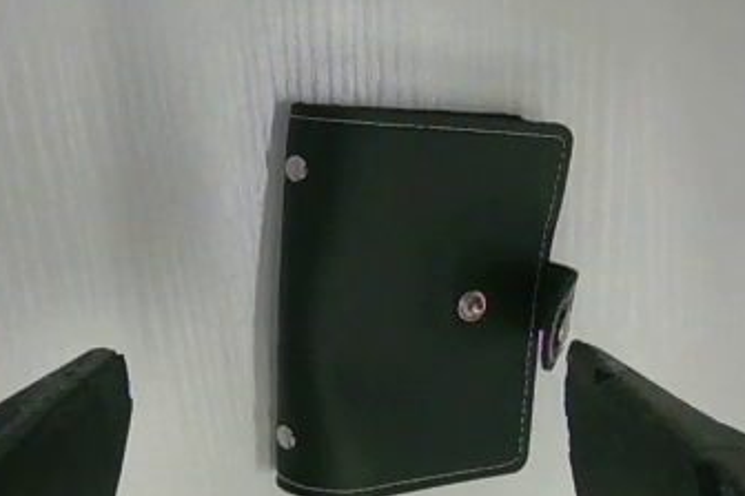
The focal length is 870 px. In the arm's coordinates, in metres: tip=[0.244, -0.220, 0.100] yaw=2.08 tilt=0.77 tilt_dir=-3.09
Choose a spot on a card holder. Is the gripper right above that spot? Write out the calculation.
Card holder: at (422, 300)
Going straight down, the gripper lands at: (218, 272)
Offset right in the picture: about 0.053 m
Offset up in the picture: about -0.009 m
Picture right, in the arm's axes = (cos(yaw), sin(yaw)) = (cos(2.08), sin(2.08)) = (-0.487, 0.873)
Picture up, in the arm's axes = (-sin(yaw), cos(yaw)) = (-0.873, -0.487)
Move = offset right * picture right + offset up * picture up = 0.053 * (-0.487, 0.873) + (-0.009) * (-0.873, -0.487) = (-0.018, 0.051) m
Target = tip + move = (0.244, -0.220) + (-0.018, 0.051) = (0.226, -0.169) m
Distance to move = sqrt((-0.018)^2 + 0.051^2) = 0.054 m
Lined up (within 0.02 m)? 0.054 >= 0.02, so no
